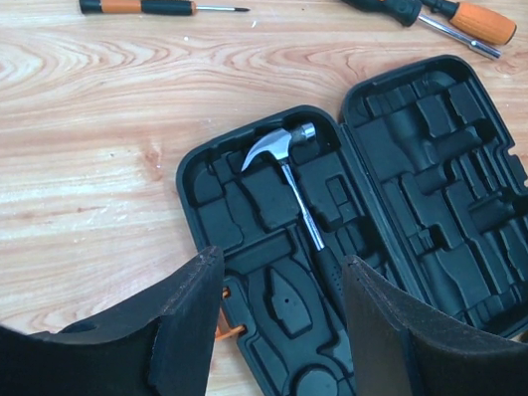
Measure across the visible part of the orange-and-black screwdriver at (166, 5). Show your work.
Real span ≈ 13.7 cm
Edge pixels: (79, 3), (241, 7)
Span in the image = √((241 - 79)² + (7 - 3)²) = 162 px
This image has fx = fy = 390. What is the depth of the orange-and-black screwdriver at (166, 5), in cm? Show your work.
Distance = focal length · real span / span in the image = 390 · 13.7 / 162 = 33.0 cm
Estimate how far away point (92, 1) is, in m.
0.319
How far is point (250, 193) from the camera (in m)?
0.309
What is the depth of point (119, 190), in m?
0.315
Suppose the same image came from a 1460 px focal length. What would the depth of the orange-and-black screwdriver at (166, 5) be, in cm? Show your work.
Distance = focal length · real span / span in the image = 1460 · 13.7 / 162 = 123.5 cm
